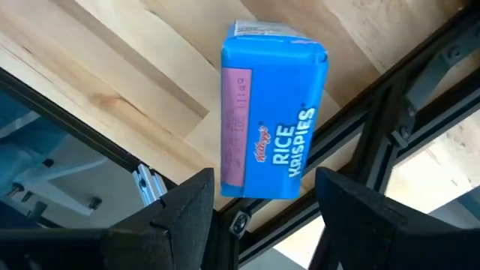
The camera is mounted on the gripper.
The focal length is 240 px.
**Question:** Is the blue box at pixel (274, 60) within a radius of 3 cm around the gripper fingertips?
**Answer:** Nope

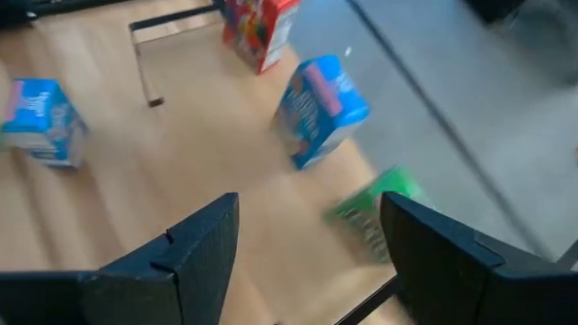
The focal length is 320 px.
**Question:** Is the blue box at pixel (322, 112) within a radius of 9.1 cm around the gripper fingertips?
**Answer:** Nope

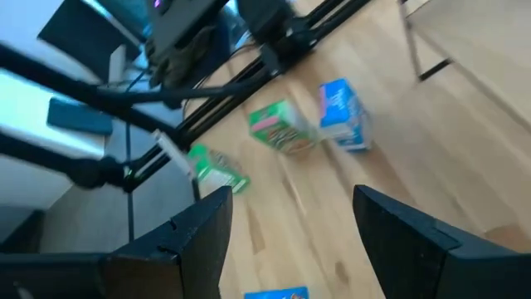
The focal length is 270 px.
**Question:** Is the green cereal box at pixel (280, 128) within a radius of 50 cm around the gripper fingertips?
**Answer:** Yep

